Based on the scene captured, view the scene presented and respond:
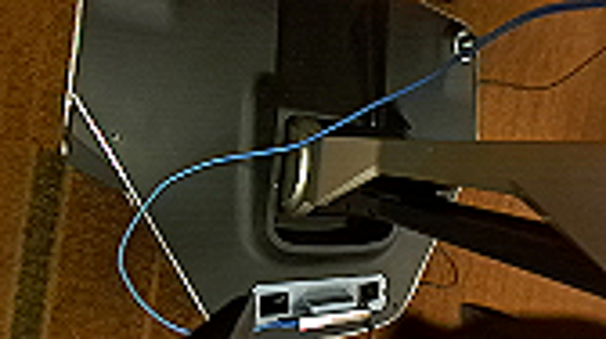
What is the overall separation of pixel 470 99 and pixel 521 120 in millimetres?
720

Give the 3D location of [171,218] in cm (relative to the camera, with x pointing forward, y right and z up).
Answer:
(37.1, -14.9, -5.5)

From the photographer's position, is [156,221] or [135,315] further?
[135,315]

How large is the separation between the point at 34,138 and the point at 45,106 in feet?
0.195

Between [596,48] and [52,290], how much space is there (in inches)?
76.93

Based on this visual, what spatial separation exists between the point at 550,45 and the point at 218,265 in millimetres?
1413

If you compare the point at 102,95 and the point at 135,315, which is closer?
the point at 102,95

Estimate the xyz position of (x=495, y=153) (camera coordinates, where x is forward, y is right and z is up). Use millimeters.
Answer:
(194, 115, 10)

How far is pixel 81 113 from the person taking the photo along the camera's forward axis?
0.344 metres

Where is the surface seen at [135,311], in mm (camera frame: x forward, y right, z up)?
(658, -336, -286)

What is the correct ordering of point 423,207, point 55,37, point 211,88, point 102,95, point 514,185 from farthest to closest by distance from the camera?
point 55,37 > point 211,88 > point 102,95 > point 423,207 > point 514,185

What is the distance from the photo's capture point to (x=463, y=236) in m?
0.225

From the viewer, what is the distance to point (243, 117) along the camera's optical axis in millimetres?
411

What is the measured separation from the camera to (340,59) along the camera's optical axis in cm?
52.5

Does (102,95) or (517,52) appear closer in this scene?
(102,95)

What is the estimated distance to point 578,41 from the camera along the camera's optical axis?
4.184 feet

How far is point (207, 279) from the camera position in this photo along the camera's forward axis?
0.386 m

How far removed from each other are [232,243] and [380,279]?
9.21 inches

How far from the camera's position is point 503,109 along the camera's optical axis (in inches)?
44.20

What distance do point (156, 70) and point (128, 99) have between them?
0.153 ft

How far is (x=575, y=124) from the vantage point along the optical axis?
132.7cm

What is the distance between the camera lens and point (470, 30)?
61.3cm

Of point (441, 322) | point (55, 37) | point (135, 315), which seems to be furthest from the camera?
point (441, 322)
